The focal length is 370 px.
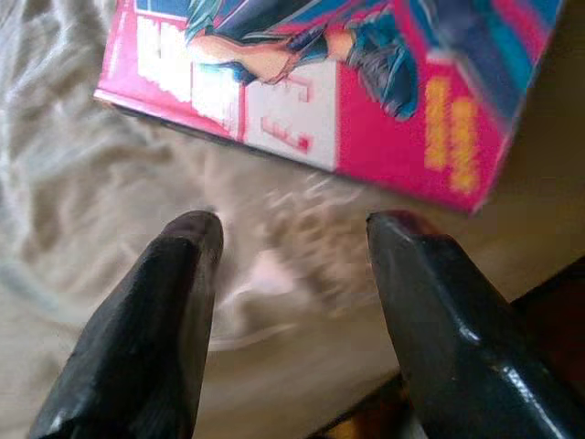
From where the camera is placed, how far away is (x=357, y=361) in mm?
170

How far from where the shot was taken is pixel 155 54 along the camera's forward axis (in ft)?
0.63

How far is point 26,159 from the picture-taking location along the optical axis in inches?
10.50

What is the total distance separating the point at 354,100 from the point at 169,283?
4.04 inches

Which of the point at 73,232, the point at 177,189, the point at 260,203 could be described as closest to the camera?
the point at 260,203

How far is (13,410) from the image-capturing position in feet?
0.85

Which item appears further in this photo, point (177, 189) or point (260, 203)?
point (177, 189)

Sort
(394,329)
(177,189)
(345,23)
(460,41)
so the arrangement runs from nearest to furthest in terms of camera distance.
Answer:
(394,329) < (460,41) < (345,23) < (177,189)

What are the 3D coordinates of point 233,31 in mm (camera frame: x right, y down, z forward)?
(-26, -86, 167)

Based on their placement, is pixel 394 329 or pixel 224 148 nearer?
pixel 394 329

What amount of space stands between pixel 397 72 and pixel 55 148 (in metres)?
0.23

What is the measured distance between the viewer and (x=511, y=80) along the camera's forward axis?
0.364 feet

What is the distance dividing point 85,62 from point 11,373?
0.753 feet

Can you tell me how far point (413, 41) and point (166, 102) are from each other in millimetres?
124

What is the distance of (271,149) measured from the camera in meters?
0.16

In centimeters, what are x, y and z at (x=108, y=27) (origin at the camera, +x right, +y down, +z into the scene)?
(-11.8, -12.3, 23.5)

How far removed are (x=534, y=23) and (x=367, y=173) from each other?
0.07 m

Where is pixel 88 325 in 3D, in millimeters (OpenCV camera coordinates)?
(-35, 19, 63)

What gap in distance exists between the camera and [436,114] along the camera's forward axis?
0.399 feet

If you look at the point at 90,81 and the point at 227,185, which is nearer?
the point at 227,185

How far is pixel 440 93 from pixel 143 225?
16.5 cm

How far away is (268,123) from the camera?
15.7cm

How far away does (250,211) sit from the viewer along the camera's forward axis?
0.554 feet
